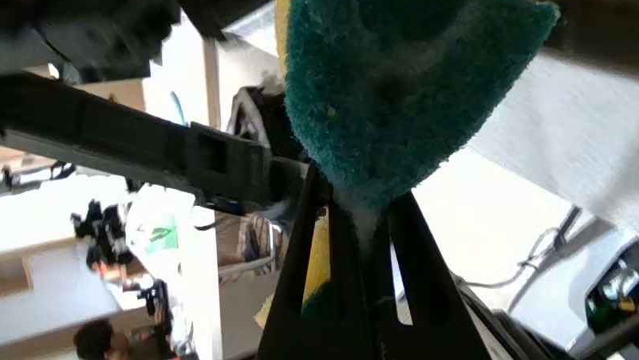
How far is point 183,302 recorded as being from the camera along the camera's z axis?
1.849 meters

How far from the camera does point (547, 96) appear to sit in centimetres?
38.7

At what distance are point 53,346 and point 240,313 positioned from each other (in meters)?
2.740

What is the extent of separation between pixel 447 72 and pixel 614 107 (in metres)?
0.307

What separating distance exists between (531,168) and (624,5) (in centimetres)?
25.3

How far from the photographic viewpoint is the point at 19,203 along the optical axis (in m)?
3.062

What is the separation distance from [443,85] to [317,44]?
24 millimetres

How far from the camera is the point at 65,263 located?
4.978 meters

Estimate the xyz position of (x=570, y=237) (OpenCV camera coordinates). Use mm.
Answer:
(547, 125, 1127)

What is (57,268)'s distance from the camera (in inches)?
194.01

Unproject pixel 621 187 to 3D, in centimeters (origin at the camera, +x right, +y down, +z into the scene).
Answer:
(20.5, 0.5, 35.2)

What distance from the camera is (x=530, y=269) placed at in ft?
4.205

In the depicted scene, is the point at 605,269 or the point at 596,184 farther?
the point at 605,269

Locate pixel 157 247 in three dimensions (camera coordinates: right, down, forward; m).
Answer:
(-0.565, 0.237, 1.775)

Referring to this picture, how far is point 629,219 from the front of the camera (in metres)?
0.352

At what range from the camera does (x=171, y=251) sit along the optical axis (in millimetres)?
1789

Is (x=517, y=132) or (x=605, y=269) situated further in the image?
(x=605, y=269)

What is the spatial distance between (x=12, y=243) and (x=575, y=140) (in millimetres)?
3464

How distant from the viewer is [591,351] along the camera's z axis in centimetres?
92.9

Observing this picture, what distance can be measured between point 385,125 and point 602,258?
3.732 feet
